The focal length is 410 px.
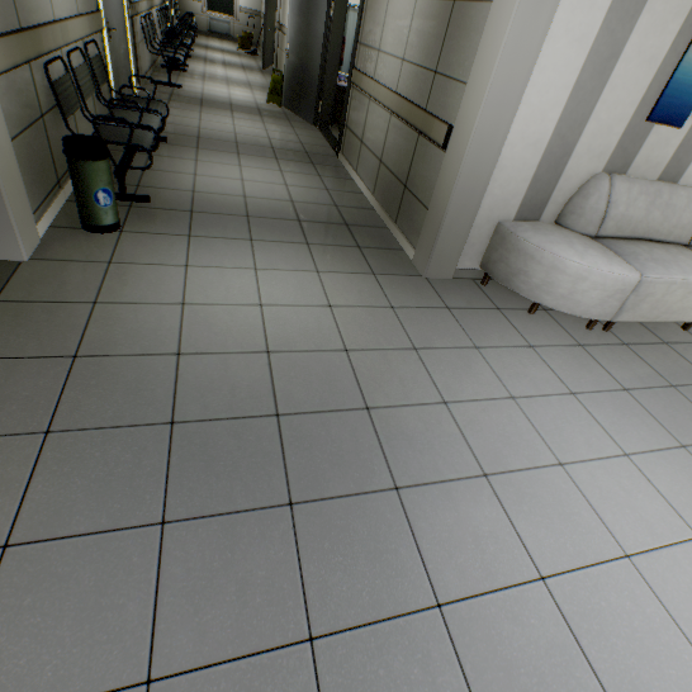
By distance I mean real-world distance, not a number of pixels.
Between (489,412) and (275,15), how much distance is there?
14.4 m

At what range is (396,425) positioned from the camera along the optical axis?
2.23m

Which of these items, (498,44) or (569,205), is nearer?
(498,44)

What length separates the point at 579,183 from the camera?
134 inches

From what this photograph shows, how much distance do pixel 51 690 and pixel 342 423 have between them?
1.39 meters

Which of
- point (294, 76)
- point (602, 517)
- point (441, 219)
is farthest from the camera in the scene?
point (294, 76)

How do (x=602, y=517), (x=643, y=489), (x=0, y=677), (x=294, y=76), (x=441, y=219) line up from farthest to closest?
(x=294, y=76), (x=441, y=219), (x=643, y=489), (x=602, y=517), (x=0, y=677)

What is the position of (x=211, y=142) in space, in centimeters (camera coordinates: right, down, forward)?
(-182, -276, 554)

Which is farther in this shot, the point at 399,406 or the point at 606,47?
the point at 606,47

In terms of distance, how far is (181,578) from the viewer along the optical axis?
4.90 ft

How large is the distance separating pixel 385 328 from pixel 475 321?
0.82m

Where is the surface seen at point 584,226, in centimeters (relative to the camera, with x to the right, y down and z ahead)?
(208, -104, 343)

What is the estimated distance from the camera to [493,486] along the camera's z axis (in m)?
2.03

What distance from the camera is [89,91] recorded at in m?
3.93

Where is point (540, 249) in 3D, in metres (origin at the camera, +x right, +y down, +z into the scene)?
(1.55, -0.77, 3.15)

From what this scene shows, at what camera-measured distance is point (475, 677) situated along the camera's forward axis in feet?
4.61

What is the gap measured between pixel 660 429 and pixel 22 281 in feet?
13.8

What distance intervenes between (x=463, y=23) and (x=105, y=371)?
346 cm

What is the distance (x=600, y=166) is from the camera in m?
3.35

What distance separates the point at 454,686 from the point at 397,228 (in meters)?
3.67

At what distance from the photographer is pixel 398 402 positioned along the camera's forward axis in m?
2.37

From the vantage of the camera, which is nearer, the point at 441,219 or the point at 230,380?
the point at 230,380

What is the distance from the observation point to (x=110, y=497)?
167 cm
